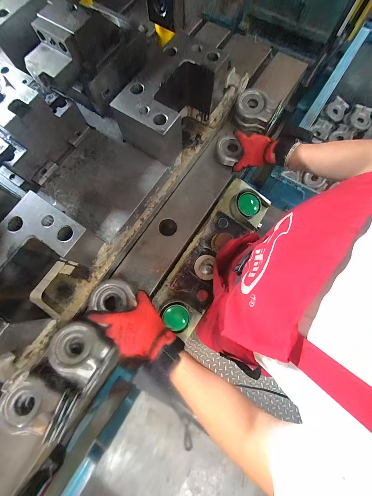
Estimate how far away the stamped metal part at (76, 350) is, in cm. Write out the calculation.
Edges: (97, 328), (58, 375)
Actual size ≈ 13.4 cm
Size in pixels = √((97 − 58)² + (375 − 328)²) = 61 px
Focal length ≈ 220 px
Distance from the camera = focal length × actual size / size in pixels = 220 × 13.4 / 61 = 48.3 cm
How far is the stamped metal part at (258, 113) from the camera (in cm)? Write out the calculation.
Edges: (262, 91), (241, 129)
Actual size ≈ 13.4 cm
Size in pixels = √((262 − 241)² + (129 − 91)²) = 43 px
Distance from the camera = focal length × actual size / size in pixels = 220 × 13.4 / 43 = 68.6 cm
